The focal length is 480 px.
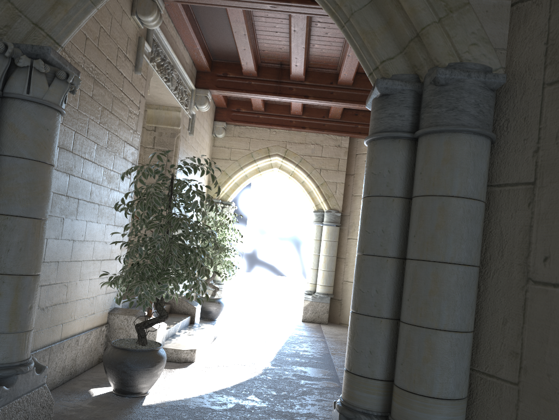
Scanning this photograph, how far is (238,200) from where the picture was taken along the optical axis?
9.46 m

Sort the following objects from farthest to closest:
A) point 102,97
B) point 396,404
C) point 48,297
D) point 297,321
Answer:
point 297,321, point 102,97, point 48,297, point 396,404

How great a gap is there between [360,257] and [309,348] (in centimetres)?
365

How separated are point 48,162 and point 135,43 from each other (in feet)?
7.40

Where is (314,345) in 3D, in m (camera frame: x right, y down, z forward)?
(0.40, 1.30, 5.57)

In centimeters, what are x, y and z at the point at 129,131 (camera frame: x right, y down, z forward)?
(-123, -83, 396)

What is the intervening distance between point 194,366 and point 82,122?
2128 millimetres

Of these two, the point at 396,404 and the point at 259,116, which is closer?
the point at 396,404

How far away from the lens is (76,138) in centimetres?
306

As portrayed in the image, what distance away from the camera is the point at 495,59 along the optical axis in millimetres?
1731

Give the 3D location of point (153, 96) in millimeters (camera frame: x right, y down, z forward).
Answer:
(-1351, -1458, 5192)

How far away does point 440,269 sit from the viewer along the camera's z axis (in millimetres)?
1679

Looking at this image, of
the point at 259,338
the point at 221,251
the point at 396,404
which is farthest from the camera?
the point at 221,251

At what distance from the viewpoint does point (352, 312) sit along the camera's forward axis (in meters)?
1.94

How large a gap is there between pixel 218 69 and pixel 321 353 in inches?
143

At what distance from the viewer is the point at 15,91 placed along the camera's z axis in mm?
1899

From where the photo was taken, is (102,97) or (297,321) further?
(297,321)

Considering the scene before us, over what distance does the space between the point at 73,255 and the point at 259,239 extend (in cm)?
630

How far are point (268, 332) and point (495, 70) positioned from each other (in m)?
4.89

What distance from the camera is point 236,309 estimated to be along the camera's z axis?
808 cm

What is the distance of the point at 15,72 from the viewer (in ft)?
6.23

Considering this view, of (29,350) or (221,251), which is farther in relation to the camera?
(221,251)

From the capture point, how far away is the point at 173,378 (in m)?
3.64
